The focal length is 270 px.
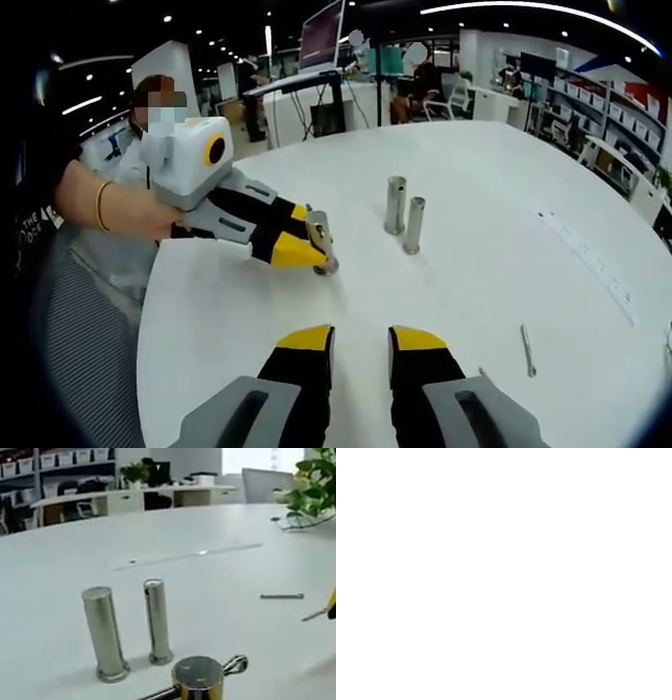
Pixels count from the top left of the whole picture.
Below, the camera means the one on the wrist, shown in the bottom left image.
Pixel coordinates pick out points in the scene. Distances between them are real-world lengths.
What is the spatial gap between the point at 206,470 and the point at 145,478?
69.82 inches

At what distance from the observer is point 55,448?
4452 mm

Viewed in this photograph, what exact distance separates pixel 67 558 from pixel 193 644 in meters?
0.34

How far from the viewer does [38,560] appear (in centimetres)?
48.9

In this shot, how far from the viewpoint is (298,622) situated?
0.771 feet

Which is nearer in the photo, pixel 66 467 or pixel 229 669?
pixel 229 669

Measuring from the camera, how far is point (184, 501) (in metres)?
3.81

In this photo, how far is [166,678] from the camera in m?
0.18

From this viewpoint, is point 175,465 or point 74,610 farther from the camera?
point 175,465

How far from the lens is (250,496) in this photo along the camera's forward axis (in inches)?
61.56

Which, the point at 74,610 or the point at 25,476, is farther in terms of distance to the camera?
the point at 25,476

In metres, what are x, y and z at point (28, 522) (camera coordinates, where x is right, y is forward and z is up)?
(-2.391, 4.157, 0.908)

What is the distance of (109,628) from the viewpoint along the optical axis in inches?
6.60

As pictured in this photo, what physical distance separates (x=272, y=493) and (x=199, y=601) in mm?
1548

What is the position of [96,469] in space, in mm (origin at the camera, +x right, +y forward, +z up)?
(-1390, 4805, 2014)

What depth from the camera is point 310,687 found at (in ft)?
0.51

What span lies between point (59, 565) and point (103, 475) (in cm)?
495.6

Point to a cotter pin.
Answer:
[152,699]
